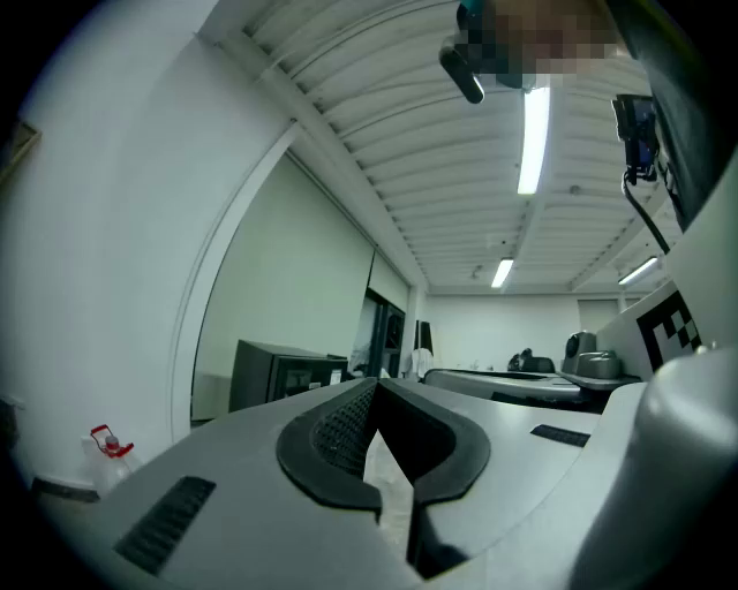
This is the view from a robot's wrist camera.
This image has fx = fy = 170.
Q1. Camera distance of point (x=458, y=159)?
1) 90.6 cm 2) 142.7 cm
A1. 2

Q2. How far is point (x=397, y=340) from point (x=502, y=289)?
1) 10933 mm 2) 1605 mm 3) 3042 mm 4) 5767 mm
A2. 3

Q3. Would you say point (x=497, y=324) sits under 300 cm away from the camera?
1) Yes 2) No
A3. 2

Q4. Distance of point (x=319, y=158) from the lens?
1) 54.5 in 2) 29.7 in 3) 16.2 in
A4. 1

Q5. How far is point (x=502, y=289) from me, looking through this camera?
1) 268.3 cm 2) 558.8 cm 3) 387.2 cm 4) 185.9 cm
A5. 3

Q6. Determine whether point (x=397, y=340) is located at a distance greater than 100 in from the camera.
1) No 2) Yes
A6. 2

